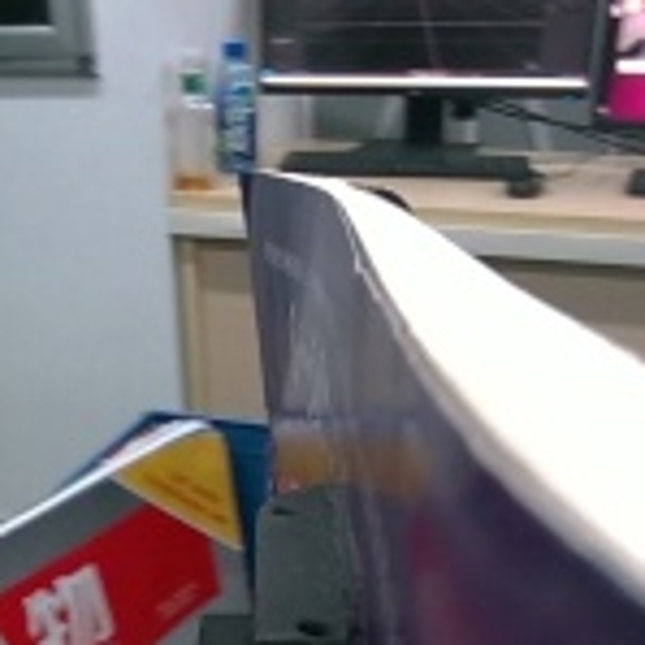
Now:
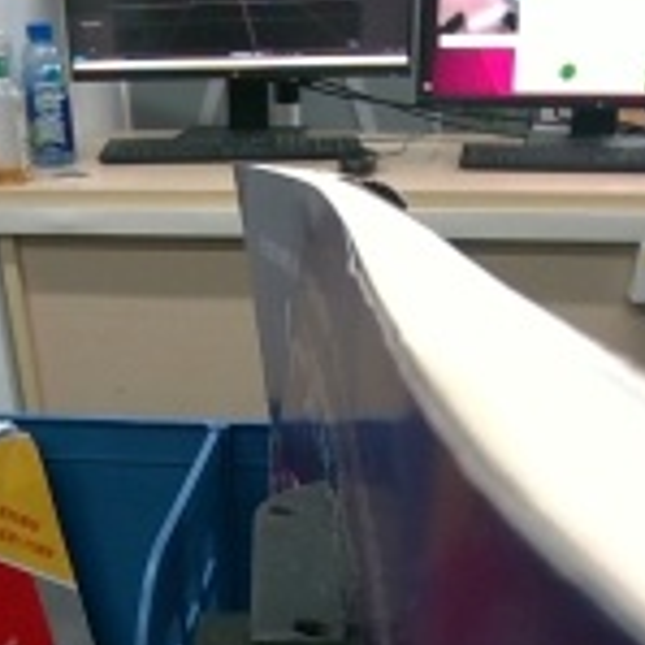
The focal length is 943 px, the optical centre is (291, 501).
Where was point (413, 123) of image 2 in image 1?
[586, 145]
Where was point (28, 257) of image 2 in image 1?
[206, 257]
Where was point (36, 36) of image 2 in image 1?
[231, 54]
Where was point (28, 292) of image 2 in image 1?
[203, 290]
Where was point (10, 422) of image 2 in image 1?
[206, 421]
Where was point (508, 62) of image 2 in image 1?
out of view
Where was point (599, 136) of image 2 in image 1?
out of view
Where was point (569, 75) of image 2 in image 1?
out of view
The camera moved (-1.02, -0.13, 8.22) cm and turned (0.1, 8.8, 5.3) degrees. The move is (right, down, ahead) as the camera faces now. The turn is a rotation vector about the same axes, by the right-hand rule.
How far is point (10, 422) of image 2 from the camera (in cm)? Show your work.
In image 1: (206, 421)
Lens distortion: small
Without the rotation = (206, 421) rotated by (-0.1, -8.8, -5.3) degrees = (50, 436)
Shift in x = 50 − 10 = 40 px
Pixels from centre = 50 − 291 = -241 px
Depth = (focal length × move right − pixels from centre × move ahead) ÷ shift = (943 × (-1.02) − (-241) × 8.22) ÷ 40 = (-961.86 − (-1981.02)) ÷ 40 = 1019.16 ÷ 40 = 25.5 cm
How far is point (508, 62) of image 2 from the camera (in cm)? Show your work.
In image 1: out of view, so can't triangulate
Estimated depth ≈ 152.9 cm
